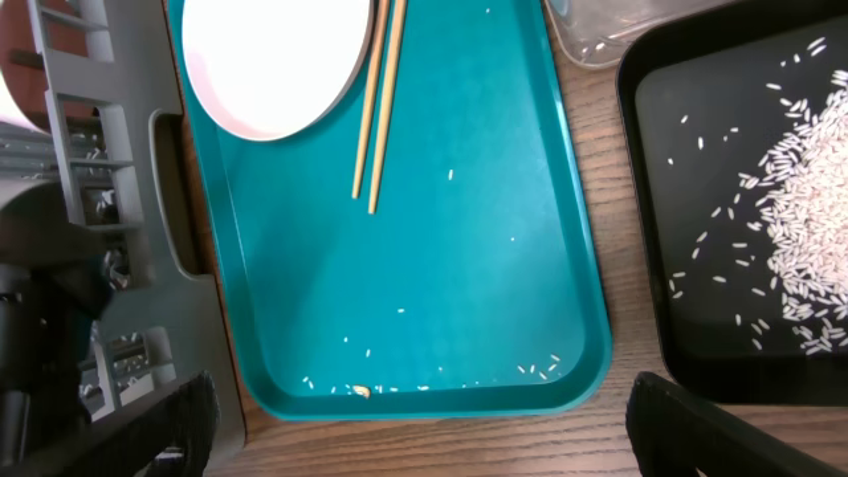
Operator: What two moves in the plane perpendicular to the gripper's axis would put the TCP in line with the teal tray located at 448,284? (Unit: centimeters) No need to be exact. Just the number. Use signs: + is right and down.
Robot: [+2, +8]
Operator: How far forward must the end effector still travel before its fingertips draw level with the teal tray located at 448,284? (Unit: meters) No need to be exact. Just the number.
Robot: 0.19
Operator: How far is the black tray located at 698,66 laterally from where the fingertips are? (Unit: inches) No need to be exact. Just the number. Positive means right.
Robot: +6
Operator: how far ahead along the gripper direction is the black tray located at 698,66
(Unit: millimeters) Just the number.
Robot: 178
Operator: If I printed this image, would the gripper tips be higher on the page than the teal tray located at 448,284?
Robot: no
